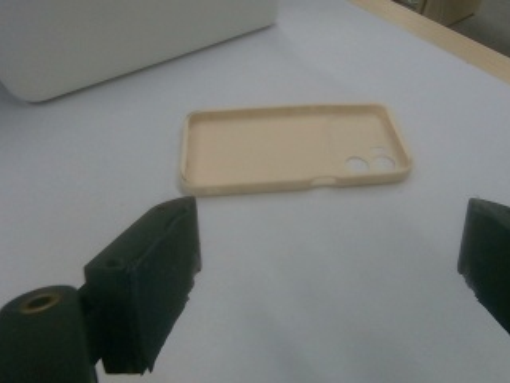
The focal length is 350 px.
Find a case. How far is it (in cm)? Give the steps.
Pixel: (287, 147)
Endpoints: (181, 155), (400, 141)
Apparent span = √((400 - 181)² + (155 - 141)²) = 219 px
True span ≈ 16.9 cm
Depth = focal length · true span / apparent span = 350 · 16.9 / 219 = 27.0 cm
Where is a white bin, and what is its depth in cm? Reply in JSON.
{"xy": [104, 40], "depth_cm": 28.0}
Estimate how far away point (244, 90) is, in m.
0.312
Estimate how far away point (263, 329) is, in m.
0.185
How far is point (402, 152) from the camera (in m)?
0.268
